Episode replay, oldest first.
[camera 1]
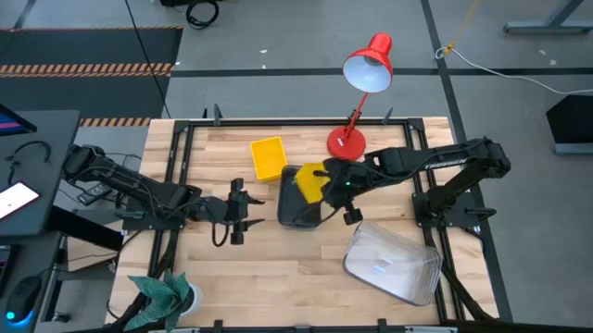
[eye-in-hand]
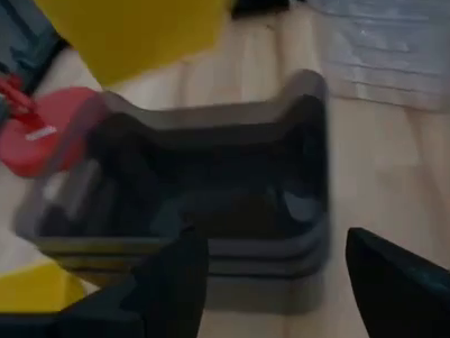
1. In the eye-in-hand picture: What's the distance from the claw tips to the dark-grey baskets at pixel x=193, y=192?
26.1cm
